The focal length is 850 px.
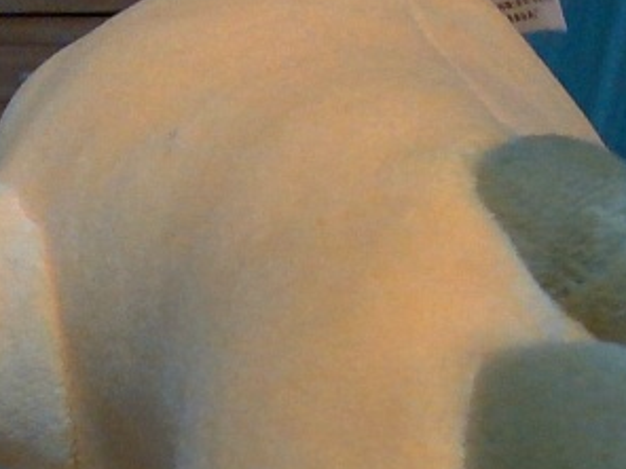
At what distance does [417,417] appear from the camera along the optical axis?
0.188ft

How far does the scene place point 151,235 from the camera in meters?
0.093

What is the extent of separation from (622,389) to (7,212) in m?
0.086

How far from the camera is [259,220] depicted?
0.255 feet

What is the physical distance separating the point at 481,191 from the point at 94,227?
0.053 m

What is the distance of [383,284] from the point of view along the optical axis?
2.54 inches

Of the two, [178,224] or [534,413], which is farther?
[178,224]

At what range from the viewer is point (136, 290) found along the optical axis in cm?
9.3

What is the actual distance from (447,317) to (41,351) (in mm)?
66

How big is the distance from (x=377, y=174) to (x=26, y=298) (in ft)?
0.183

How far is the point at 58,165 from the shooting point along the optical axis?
117 mm

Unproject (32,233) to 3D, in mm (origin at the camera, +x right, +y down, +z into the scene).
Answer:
(-38, 0, 112)

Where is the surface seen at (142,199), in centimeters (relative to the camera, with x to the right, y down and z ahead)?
(-2.0, -0.4, 9.7)

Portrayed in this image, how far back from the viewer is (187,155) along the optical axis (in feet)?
0.312

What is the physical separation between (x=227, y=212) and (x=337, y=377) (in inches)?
1.04

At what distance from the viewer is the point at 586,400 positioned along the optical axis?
0.056 meters

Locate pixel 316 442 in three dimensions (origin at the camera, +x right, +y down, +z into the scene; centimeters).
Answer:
(0.0, 1.5, 6.0)

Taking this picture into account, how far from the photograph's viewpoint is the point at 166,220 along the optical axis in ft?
0.300

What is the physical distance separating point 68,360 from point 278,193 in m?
0.046
